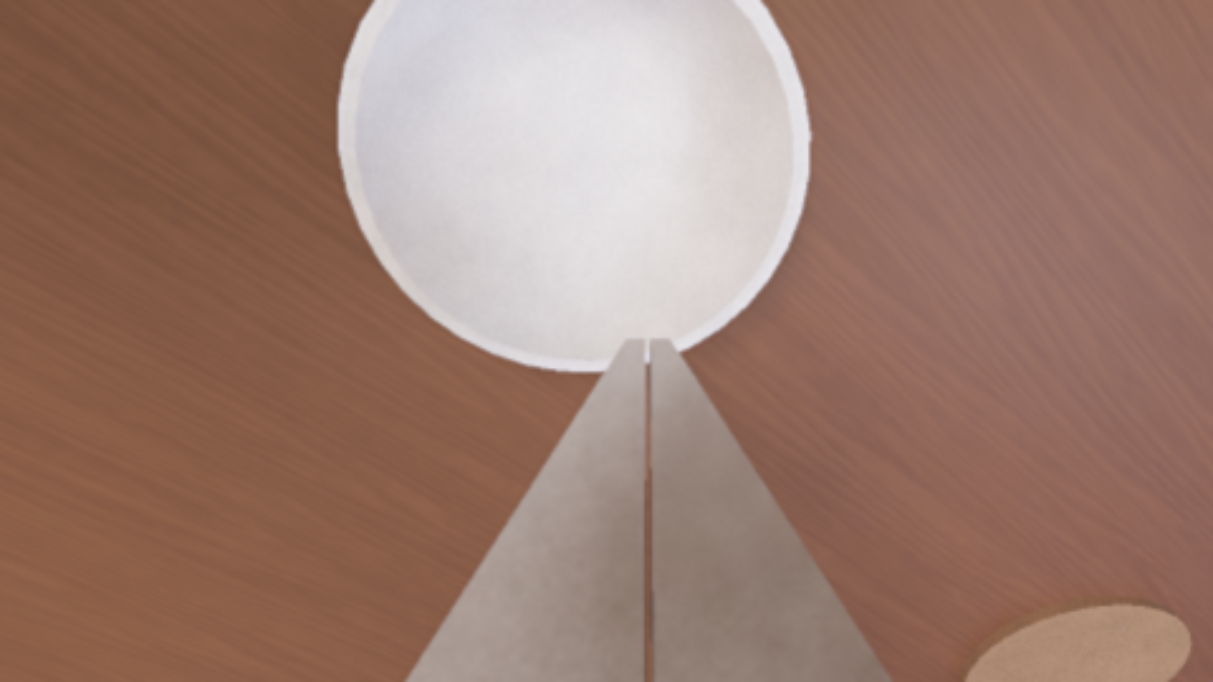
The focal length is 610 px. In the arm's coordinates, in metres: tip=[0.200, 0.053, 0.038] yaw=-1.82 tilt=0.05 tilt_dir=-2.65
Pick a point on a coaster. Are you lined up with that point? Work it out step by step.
Coaster: pixel (1075, 660)
Going straight down, the gripper lands at: (644, 307)
Gap right in the picture ~ 0.174 m
Gap up in the picture ~ -0.173 m
Picture right, in the arm's axes = (cos(yaw), sin(yaw)) = (cos(-1.82), sin(-1.82)) = (-0.247, -0.969)
Picture up, in the arm's axes = (-sin(yaw), cos(yaw)) = (0.969, -0.247)
Move = gap right * picture right + gap up * picture up = 0.174 * (-0.247, -0.969) + (-0.173) * (0.969, -0.247) = (-0.211, -0.126) m
New position = tip + move = (0.200, 0.053) + (-0.211, -0.126) = (-0.011, -0.073) m
Distance to move = sqrt((-0.211)**2 + (-0.126)**2) = 0.246 m
Lined up (within 0.02 m)? 0.246 >= 0.02, so no
